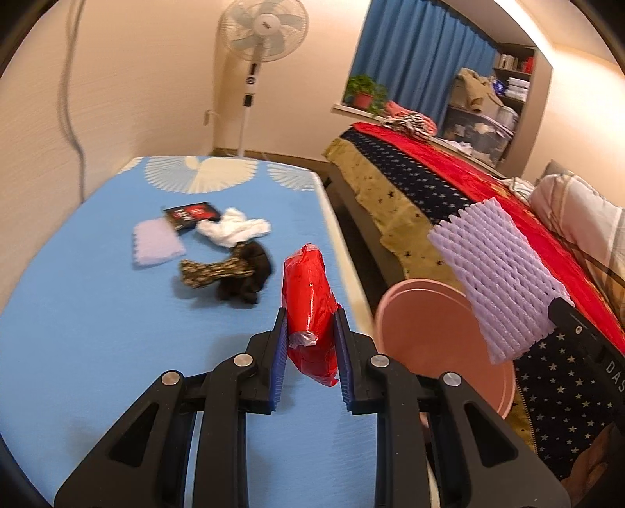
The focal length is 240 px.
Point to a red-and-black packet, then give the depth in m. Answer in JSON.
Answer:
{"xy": [191, 214], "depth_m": 0.315}

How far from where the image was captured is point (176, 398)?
0.175 ft

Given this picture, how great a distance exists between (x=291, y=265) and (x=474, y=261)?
156 mm

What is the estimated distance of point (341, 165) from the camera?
1.046 metres

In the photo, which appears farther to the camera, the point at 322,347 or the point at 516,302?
the point at 516,302

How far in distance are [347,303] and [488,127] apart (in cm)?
238.3

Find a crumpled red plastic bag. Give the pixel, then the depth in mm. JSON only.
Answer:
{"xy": [310, 296], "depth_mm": 113}

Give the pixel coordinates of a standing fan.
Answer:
(262, 31)

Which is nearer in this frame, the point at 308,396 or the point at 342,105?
the point at 308,396

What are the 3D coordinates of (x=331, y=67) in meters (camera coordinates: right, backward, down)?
(0.119, -1.180, -1.187)

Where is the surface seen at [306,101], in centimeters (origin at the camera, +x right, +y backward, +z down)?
(-3.7, -131.4, -98.5)

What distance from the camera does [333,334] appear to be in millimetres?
109

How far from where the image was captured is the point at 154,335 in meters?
0.178

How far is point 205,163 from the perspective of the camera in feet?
1.552

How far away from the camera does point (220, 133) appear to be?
134.3cm

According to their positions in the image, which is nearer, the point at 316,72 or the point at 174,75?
the point at 174,75

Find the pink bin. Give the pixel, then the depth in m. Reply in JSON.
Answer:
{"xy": [429, 324], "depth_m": 0.371}

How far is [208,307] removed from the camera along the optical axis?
0.220 m

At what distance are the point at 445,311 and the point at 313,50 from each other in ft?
5.108

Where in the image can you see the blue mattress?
[97, 332]

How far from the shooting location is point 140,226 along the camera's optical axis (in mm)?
269

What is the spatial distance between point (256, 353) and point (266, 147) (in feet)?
5.272
